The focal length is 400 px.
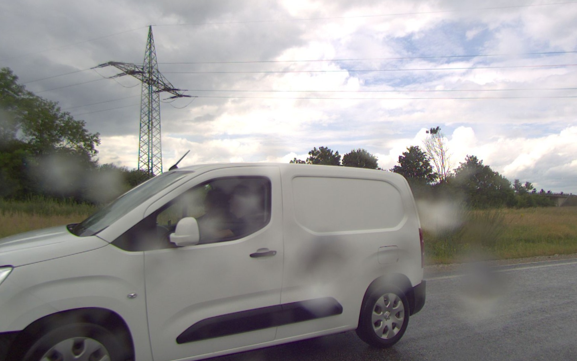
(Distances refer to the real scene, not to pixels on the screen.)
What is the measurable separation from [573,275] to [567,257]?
297 cm

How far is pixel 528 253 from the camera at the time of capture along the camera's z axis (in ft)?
36.6

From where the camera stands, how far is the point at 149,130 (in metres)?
53.8

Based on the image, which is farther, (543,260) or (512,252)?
(512,252)

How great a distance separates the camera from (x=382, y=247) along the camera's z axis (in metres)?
3.86

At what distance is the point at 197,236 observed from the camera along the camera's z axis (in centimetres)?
305

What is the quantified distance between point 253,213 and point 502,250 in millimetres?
11032

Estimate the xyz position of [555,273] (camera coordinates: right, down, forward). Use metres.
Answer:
(5.44, 1.82, 8.00)

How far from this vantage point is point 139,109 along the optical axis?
54640mm

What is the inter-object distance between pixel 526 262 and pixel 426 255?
6814mm

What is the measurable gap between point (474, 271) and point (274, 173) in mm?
6136

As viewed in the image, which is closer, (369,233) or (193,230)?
(193,230)

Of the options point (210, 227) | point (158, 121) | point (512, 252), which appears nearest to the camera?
point (210, 227)

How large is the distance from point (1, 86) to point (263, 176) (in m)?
45.9

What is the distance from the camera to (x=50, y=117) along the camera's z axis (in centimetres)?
3949

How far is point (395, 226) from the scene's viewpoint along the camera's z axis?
13.3 feet

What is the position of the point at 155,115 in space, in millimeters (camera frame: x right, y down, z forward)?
(-18582, -8616, 55552)

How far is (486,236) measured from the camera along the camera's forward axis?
14.6 meters

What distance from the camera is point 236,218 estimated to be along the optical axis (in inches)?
127

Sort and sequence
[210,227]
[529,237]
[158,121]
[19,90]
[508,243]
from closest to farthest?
1. [210,227]
2. [508,243]
3. [529,237]
4. [19,90]
5. [158,121]

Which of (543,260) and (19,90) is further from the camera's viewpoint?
(19,90)

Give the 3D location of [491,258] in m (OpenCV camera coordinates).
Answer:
(5.31, 1.96, 10.28)

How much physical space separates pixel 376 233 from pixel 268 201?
1177 millimetres
